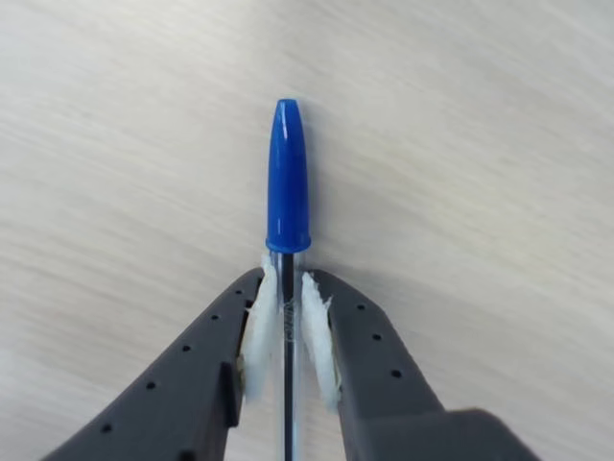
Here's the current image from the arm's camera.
Straight-line distance, the spot at pixel [540, 425] to the blue pen at pixel [287, 192]? I need it in centimeters. -> 14.4 cm.
How far is the blue pen at pixel [287, 192] from me, looking through this camera? I need it in centimeters. -> 10.2 cm.
Please identify which of the spot at pixel [165, 23] and the spot at pixel [61, 250] is nearest the camera. -> The spot at pixel [165, 23].
